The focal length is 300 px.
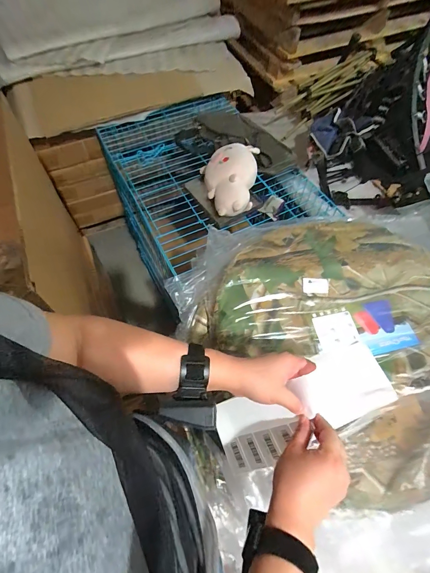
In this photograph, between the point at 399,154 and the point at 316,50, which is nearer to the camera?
the point at 399,154

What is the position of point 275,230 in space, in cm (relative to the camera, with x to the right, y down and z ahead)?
(14.2, -13.3, 70.2)

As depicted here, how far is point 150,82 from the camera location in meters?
1.319

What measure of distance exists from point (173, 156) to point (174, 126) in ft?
0.685

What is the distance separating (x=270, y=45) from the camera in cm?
154.4

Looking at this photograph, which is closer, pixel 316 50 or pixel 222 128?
pixel 222 128

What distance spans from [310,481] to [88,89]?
1.648 meters

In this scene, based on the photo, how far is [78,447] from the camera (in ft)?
0.642

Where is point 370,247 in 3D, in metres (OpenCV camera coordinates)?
(0.341, -0.085, 0.654)

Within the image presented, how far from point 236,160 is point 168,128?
1.725 ft

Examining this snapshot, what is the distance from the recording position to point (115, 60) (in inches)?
49.19

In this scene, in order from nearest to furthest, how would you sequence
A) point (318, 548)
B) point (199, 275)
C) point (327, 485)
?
point (327, 485)
point (318, 548)
point (199, 275)

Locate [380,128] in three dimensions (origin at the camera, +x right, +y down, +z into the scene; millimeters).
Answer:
(644, -615, 1157)

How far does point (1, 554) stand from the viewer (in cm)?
14.3

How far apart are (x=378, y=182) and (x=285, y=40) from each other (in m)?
0.910

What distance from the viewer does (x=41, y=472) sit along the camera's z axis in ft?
0.550

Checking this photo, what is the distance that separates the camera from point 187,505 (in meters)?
0.342

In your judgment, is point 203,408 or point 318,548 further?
point 318,548

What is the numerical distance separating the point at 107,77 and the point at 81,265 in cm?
85.5

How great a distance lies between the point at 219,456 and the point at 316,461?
0.287 m

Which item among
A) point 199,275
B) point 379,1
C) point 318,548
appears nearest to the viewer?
point 318,548

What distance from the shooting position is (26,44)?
1.190 metres

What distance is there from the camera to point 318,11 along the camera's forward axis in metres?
1.367
